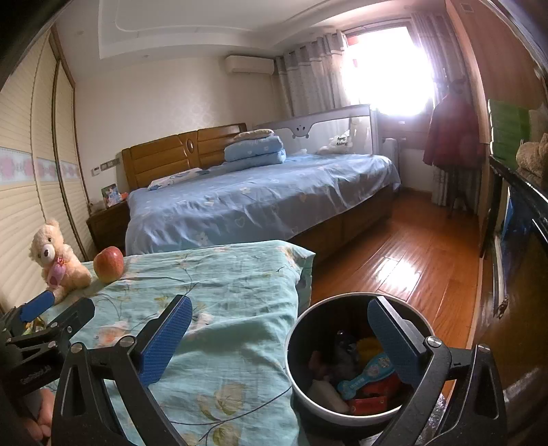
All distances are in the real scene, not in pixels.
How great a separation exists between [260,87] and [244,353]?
3520 millimetres

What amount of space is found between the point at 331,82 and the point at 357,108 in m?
1.09

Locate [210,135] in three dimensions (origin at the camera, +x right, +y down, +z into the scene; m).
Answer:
(-0.886, -1.308, 2.445)

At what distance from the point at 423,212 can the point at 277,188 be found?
5.148 ft

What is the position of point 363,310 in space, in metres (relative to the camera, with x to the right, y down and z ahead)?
(0.136, 0.120, 0.303)

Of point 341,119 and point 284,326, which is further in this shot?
point 341,119

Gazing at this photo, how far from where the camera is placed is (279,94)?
285.5 cm

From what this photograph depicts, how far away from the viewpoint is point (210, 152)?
8.159ft

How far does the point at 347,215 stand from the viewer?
114.5 centimetres

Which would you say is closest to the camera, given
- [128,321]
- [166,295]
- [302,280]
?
[128,321]

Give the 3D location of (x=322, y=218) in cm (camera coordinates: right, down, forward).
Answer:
(20.7, -8.2, 97.4)

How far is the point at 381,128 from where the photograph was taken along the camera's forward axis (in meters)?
1.50

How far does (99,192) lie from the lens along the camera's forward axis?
171.5cm

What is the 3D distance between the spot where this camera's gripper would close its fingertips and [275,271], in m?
0.23

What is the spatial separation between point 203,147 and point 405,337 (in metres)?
2.81

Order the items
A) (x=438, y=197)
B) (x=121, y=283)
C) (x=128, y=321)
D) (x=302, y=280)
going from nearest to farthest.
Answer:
1. (x=128, y=321)
2. (x=121, y=283)
3. (x=302, y=280)
4. (x=438, y=197)

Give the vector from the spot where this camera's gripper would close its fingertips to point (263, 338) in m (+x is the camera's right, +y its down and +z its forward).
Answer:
(-0.019, 0.085, 0.101)

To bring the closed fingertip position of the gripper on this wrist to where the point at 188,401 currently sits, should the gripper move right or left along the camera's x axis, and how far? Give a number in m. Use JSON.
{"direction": "left", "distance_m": 0.095}

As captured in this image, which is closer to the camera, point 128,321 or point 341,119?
point 128,321

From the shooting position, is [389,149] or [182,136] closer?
[389,149]

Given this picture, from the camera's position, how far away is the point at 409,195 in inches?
81.57

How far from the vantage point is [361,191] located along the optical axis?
116.6cm

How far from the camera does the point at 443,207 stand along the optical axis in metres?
1.66

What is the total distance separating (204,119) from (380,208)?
7.860 feet

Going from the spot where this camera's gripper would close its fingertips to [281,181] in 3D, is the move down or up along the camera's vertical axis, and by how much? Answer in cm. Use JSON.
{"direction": "up", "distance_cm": 26.4}

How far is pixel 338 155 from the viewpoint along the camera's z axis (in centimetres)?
170.9

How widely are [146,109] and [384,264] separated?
2905 mm
